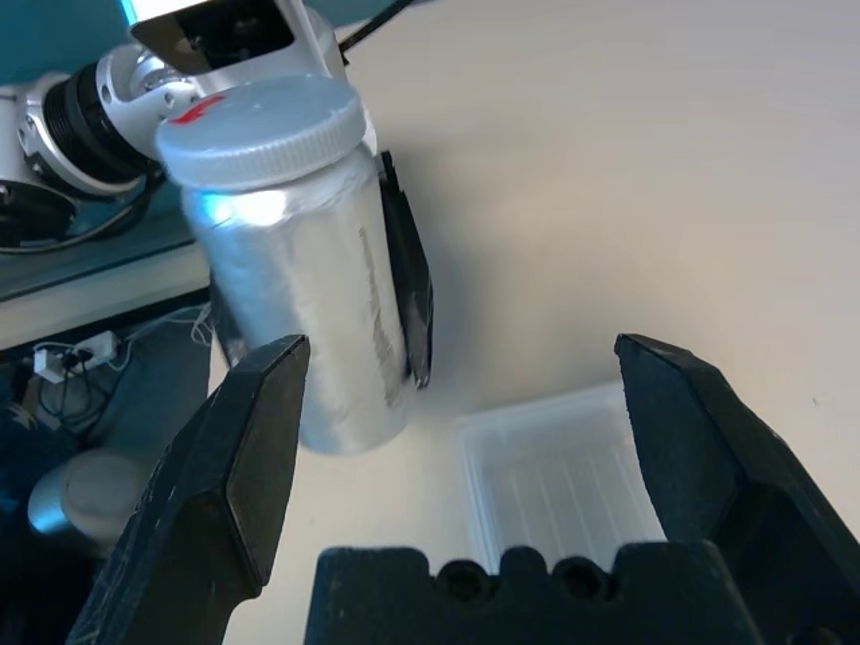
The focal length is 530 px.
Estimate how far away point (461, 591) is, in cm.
6.1
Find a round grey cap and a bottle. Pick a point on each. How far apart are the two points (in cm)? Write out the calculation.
Round grey cap: pixel (258, 135), depth ≈ 13.1 cm
Bottle: pixel (270, 161), depth ≈ 13.0 cm
Difference across the image ≈ 0.8 cm
Depth difference = 13.1 - 13.0 = 0.1 cm
Distance = sqrt(difference across the image^2 + depth difference^2) = sqrt(0.8^2 + 0.1^2) = 0.8 cm
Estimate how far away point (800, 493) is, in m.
0.07
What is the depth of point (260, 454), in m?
0.09
